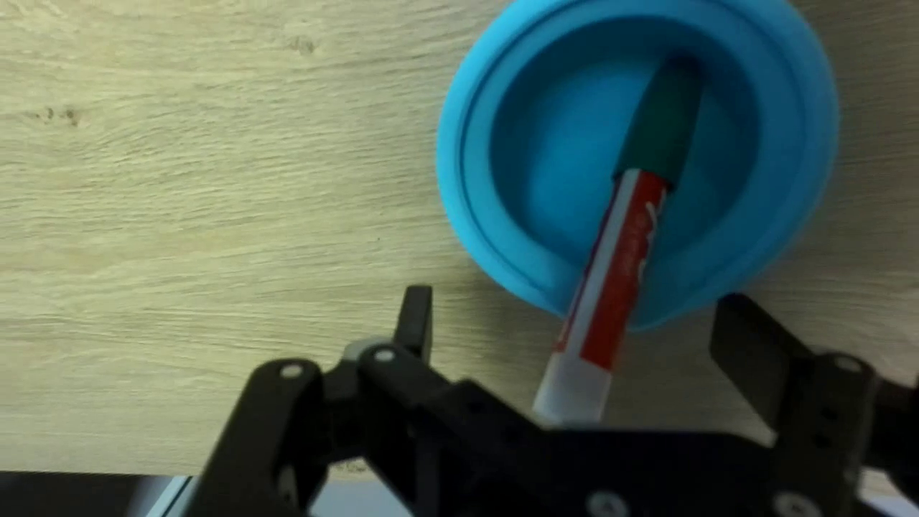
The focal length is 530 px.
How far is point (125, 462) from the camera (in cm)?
38.7
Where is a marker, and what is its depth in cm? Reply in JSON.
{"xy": [618, 266], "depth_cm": 14.1}
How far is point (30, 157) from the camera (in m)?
0.26
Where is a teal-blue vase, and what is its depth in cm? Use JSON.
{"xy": [463, 179], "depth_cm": 15.6}
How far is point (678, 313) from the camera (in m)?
0.16
